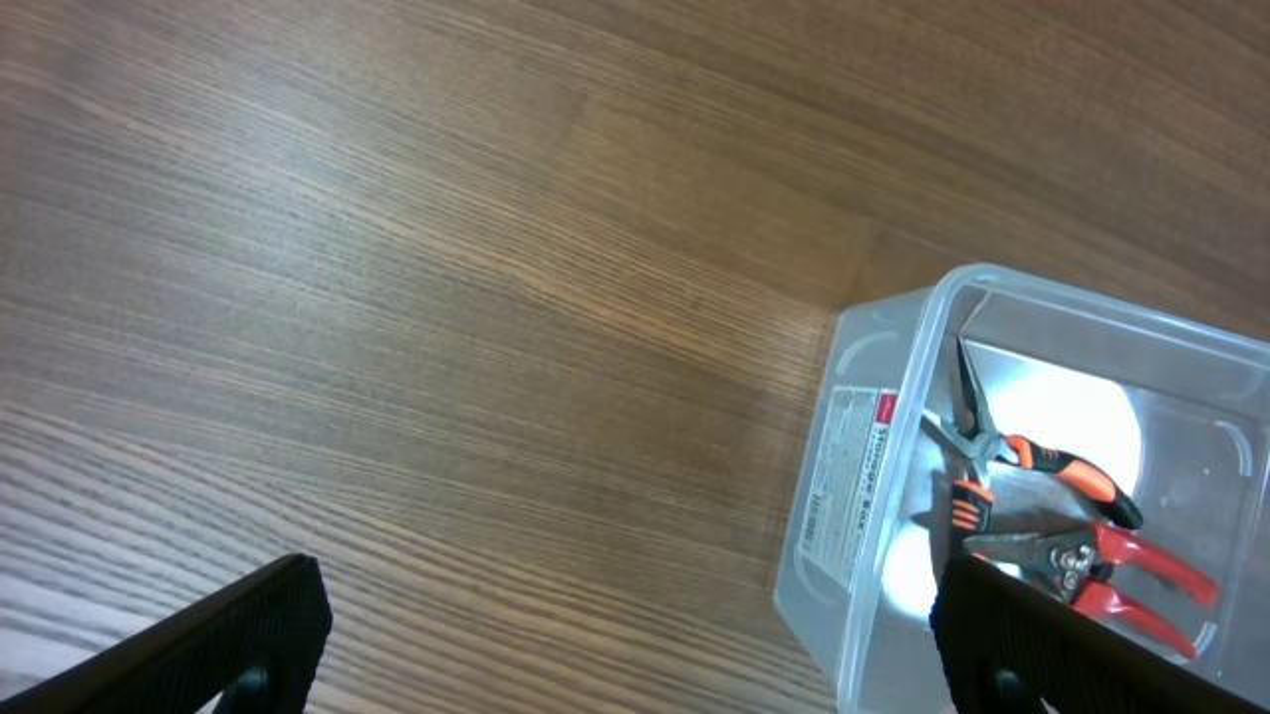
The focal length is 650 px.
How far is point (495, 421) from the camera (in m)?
0.305
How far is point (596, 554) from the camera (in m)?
0.314
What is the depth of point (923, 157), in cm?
33.9
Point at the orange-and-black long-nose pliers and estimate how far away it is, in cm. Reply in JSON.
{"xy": [981, 443], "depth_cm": 33.1}
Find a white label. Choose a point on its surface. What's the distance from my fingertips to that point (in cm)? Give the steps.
Where the fingertips would meet: pixel (630, 587), depth ≈ 9.5 cm
White label: pixel (854, 435), depth ≈ 27.4 cm
Ahead = object depth - fingertip depth = 27.4 - 9.5 = 17.9 cm
Right of the fingertips ≈ 9.4 cm
Down from the fingertips ≈ -0.2 cm
Total distance = √(ahead² + right² + down²) = √(17.9² + 9.4² + (-0.2)²) = 20.2 cm
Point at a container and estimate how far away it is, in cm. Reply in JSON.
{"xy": [1147, 385], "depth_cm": 36.5}
